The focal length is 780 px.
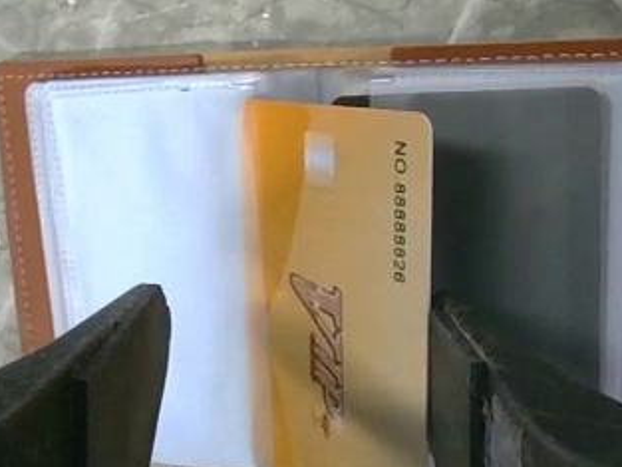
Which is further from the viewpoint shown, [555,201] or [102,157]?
[102,157]

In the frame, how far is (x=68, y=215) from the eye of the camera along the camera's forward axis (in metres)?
0.191

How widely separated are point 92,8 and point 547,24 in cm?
10.4

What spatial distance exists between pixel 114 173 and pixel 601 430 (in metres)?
0.132

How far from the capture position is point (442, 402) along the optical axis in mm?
127

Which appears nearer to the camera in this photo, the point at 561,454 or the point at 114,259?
the point at 561,454

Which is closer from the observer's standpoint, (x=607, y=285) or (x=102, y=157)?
(x=607, y=285)

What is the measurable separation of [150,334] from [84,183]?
58 mm

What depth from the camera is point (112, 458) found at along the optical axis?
0.383 feet

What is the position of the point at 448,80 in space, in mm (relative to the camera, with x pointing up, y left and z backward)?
(30, -27, -154)

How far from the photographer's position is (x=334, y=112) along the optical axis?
0.461 feet

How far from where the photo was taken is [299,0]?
16.9 centimetres

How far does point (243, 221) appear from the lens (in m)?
0.169

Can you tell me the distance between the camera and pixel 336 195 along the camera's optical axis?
0.144 meters

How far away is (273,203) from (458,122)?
4.0cm

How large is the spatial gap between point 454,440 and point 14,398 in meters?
0.062

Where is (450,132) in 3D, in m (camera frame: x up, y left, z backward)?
(0.020, -0.027, -0.153)

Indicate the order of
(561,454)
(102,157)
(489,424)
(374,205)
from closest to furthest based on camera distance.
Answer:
1. (561,454)
2. (489,424)
3. (374,205)
4. (102,157)

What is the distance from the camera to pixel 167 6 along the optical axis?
178mm

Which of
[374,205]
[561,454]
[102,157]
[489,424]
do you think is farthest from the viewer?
[102,157]

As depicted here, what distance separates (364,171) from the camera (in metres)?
0.138

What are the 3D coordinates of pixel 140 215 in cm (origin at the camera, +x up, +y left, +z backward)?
(0.4, 3.9, -18.1)

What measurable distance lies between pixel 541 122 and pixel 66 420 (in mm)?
99
